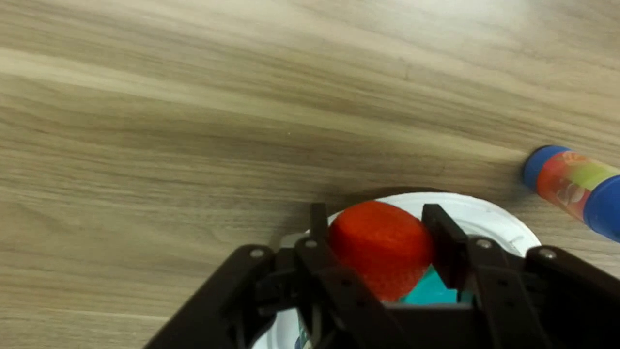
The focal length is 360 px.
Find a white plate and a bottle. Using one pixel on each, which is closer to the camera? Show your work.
White plate: pixel (483, 219), depth ~ 21.8 cm
Bottle: pixel (573, 181), depth ~ 19.2 cm
Comparison: 19.2 < 21.8
Closer to the camera: bottle
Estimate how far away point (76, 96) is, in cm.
18.6
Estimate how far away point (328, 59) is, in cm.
19.2
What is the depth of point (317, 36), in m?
0.19
